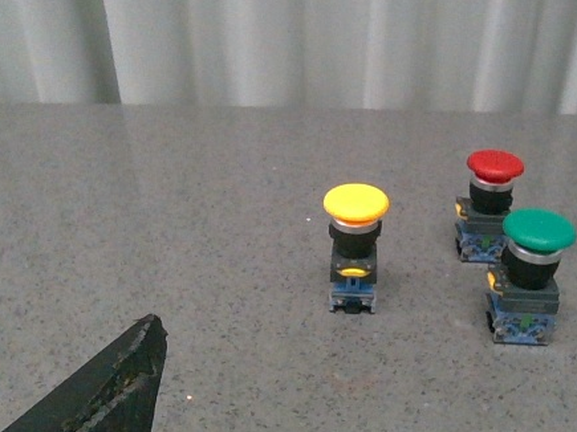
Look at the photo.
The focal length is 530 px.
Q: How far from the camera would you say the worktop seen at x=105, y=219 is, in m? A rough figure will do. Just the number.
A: 0.44
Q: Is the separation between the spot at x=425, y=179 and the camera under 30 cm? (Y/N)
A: N
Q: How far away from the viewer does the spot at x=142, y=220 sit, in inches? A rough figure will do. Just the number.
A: 17
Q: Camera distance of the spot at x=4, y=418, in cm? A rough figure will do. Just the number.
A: 27
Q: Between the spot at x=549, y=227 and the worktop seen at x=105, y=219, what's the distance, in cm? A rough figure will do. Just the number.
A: 33
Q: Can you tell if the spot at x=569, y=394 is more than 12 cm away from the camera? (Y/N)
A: Y
